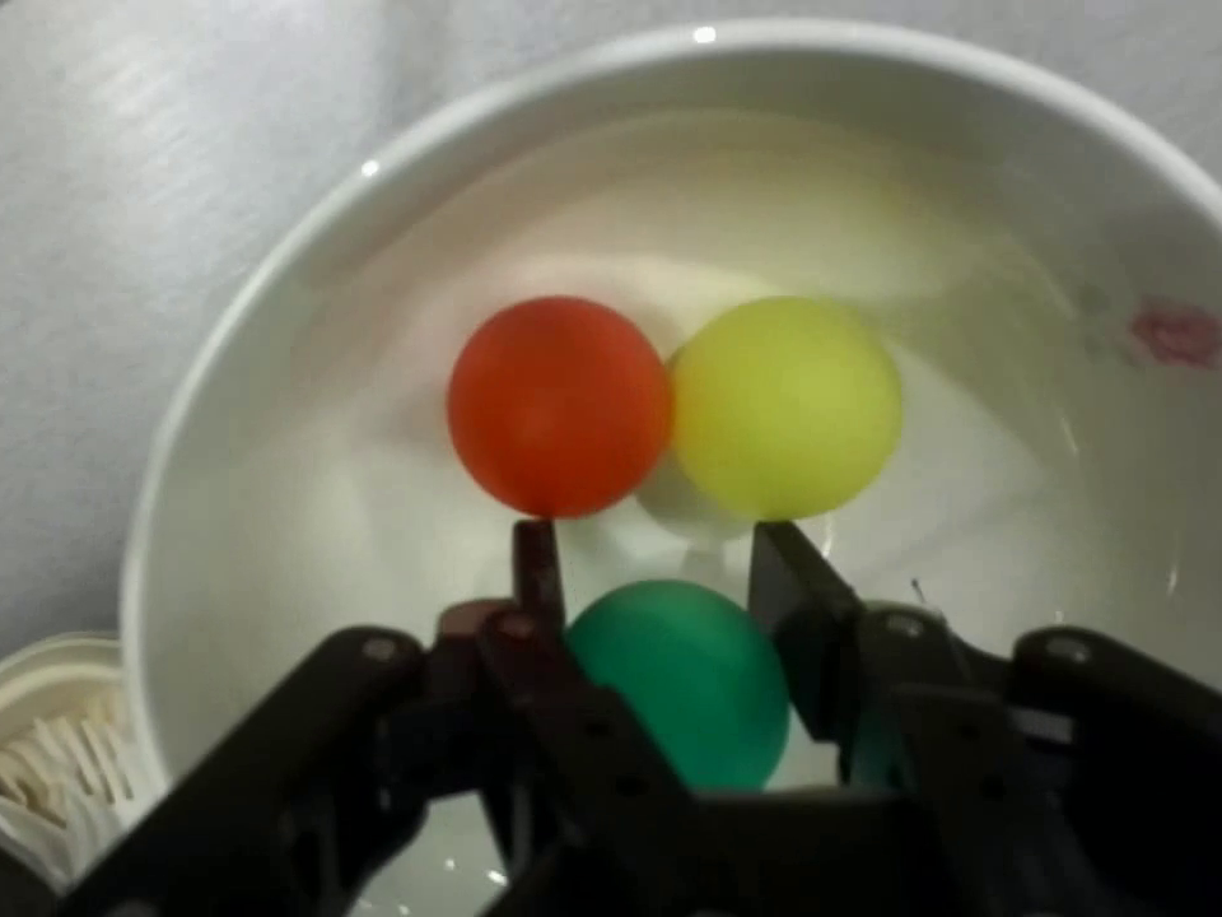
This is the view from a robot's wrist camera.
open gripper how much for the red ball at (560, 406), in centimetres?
4.1cm.
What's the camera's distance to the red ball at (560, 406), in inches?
6.4in.
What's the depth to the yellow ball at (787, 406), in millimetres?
165mm.
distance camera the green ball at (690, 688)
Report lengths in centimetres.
15.0cm.
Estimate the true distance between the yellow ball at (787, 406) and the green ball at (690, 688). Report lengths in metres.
0.053m.
